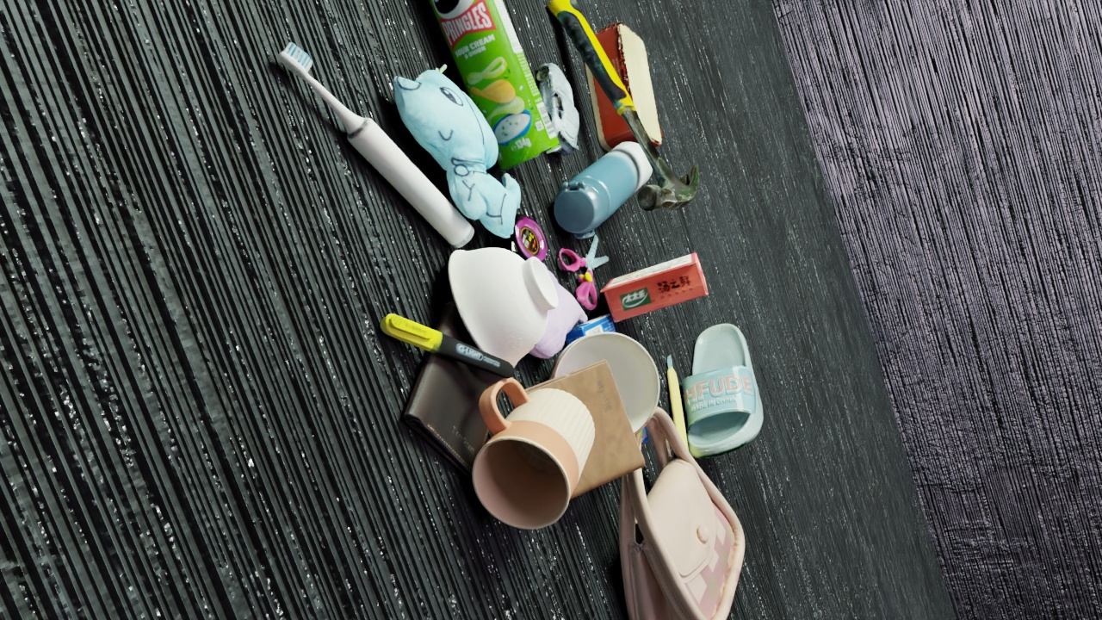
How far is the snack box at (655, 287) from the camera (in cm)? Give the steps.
Edges: (607, 304), (703, 273)
True span ≈ 11.9 cm
Span in pixels = √((703 − 607)² + (304 − 273)²) = 101 px
Focal length ≈ 790 px
Distance from the camera = focal length × true span ÷ span in pixels = 790 × 11.9 ÷ 101 = 93.1 cm
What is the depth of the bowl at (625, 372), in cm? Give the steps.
Edges: (565, 347), (657, 407)
True span ≈ 11.3 cm
Span in pixels = √((657 − 565)² + (407 − 347)²) = 110 px
Distance from the camera = focal length × true span ÷ span in pixels = 790 × 11.3 ÷ 110 = 81.2 cm
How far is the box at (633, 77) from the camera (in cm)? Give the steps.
Edges: (608, 26), (631, 140)
True span ≈ 16.3 cm
Span in pixels = √((631 − 608)² + (140 − 26)²) = 116 px
Distance from the camera = focal length × true span ÷ span in pixels = 790 × 16.3 ÷ 116 = 111.0 cm
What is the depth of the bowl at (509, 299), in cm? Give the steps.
Edges: (508, 249), (509, 362)
True span ≈ 10.1 cm
Span in pixels = √((509 − 508)² + (362 − 249)²) = 113 px
Distance from the camera = focal length × true span ÷ span in pixels = 790 × 10.1 ÷ 113 = 70.6 cm
